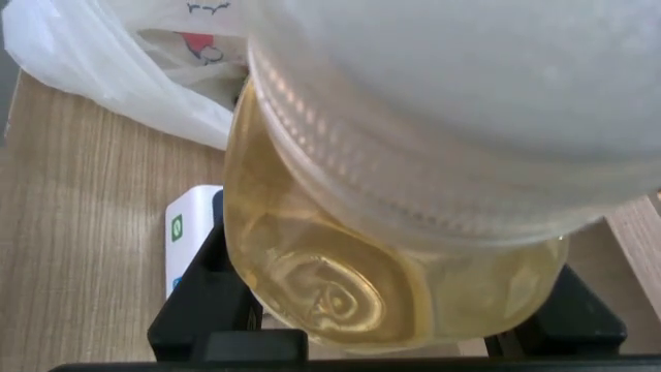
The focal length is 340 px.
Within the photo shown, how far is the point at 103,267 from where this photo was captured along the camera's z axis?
207 millimetres

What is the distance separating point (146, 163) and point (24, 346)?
0.425 feet

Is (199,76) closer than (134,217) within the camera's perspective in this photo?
No

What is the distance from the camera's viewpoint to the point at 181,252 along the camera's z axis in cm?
20.6

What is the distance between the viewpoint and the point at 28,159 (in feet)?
0.667

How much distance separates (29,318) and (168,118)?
14.7 cm

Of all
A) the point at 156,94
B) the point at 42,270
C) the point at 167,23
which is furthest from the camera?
the point at 167,23

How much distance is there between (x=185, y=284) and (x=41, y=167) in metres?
0.194

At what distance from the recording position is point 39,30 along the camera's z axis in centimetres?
21.6

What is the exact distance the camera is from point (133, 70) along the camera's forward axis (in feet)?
0.729

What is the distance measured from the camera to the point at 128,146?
0.816 ft

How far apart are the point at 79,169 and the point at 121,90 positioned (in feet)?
0.203

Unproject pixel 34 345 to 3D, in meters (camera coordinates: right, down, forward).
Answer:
(-0.153, 0.084, 0.173)

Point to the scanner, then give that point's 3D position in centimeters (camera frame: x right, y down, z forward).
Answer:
(191,227), at (-8.5, 2.7, 20.7)

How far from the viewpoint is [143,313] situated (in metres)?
0.211

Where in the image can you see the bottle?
(414, 207)

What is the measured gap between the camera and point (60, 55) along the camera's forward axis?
227mm

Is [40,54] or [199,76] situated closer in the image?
[40,54]

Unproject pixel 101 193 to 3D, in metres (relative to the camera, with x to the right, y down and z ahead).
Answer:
(-0.152, 0.006, 0.223)
